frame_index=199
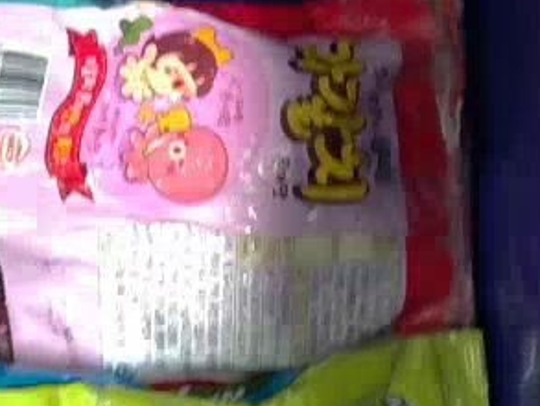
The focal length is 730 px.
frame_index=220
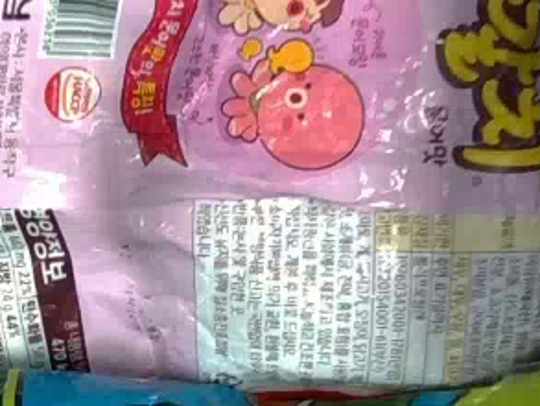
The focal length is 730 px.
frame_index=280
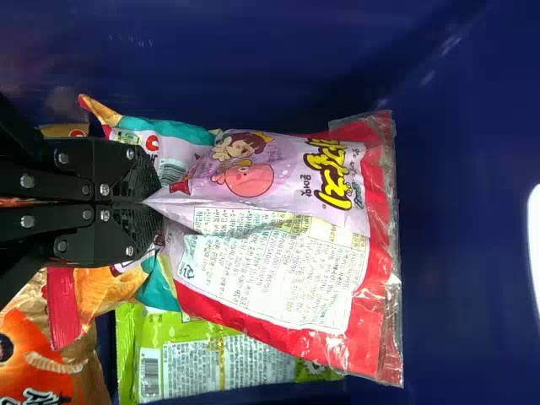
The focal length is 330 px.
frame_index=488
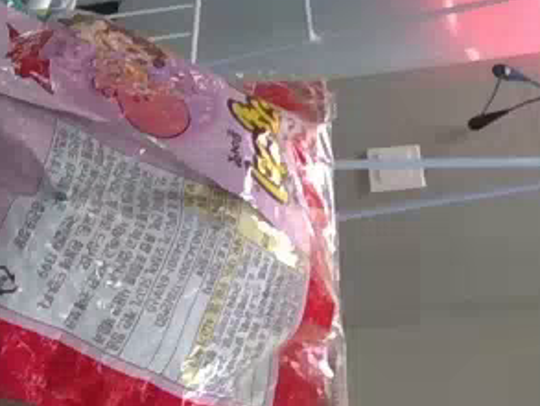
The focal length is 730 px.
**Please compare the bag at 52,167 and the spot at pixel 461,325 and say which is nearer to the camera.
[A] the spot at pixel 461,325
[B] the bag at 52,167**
B

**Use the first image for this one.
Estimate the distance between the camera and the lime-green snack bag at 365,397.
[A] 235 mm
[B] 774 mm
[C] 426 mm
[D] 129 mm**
A

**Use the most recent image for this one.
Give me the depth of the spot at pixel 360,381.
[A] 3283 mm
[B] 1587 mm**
B

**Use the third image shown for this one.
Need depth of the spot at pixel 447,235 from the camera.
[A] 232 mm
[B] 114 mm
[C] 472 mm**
A

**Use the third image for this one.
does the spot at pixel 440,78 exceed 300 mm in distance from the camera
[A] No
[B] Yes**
A

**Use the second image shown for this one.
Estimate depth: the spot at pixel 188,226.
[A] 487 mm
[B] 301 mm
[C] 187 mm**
C

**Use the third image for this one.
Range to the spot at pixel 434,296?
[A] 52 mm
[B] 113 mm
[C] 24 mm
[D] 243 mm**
D

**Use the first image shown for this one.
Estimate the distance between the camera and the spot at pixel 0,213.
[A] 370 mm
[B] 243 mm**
B

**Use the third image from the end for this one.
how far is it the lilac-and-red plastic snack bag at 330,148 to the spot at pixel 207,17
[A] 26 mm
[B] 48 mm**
B

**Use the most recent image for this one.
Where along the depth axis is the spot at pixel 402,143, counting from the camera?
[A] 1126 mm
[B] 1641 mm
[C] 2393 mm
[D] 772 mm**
B

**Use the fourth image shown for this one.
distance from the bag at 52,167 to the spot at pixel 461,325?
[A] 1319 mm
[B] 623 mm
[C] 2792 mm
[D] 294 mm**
A

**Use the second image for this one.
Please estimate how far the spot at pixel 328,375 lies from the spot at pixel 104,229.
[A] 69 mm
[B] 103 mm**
A

